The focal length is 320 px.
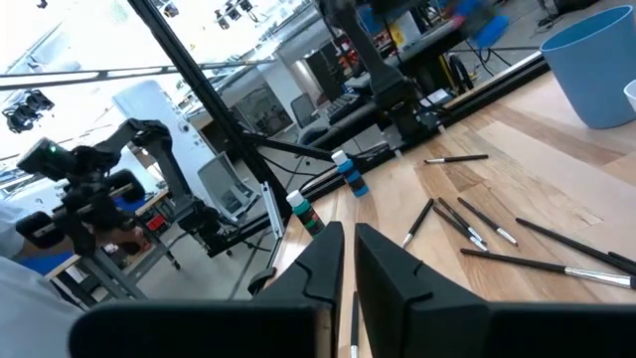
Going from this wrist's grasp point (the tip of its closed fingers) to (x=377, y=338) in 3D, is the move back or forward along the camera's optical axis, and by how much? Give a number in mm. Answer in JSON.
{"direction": "back", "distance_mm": 29}

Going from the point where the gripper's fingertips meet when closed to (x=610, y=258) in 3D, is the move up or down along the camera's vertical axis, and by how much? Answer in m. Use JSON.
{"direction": "down", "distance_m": 0.043}

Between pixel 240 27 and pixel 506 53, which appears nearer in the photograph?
pixel 506 53

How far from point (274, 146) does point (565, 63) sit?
0.58 meters

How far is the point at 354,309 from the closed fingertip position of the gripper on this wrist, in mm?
305

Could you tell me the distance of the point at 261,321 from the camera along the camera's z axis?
3.6cm

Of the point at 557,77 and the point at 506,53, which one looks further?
the point at 506,53

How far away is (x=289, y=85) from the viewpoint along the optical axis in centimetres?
532.7

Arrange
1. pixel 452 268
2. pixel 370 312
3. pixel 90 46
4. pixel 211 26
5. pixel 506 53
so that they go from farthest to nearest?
pixel 211 26
pixel 506 53
pixel 90 46
pixel 452 268
pixel 370 312

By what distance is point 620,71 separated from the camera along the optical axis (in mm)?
356

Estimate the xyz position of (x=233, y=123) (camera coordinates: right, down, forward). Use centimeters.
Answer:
(-20.3, -13.7, 76.9)

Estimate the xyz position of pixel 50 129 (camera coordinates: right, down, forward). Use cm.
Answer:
(-337.7, -65.1, 403.5)

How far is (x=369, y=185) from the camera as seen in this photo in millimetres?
701

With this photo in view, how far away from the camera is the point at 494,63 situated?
3.93m

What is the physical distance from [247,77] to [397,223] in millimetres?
5185

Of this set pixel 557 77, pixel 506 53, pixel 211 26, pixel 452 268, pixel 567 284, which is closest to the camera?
pixel 567 284

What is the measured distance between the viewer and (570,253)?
0.28 m

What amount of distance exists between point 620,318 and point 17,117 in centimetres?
543.2

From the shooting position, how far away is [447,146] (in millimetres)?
635

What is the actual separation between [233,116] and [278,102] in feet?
15.52

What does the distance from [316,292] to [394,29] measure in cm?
148.0

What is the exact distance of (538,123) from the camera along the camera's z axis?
1.667ft

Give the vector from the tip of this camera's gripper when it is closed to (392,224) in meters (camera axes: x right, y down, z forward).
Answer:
(0.104, 0.048, 0.395)

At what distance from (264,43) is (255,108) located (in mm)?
1045

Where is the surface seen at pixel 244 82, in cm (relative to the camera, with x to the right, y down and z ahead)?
(-118.8, -160.5, 522.0)

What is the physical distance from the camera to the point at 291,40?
205.35 inches

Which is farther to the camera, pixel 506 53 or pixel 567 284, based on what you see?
pixel 506 53
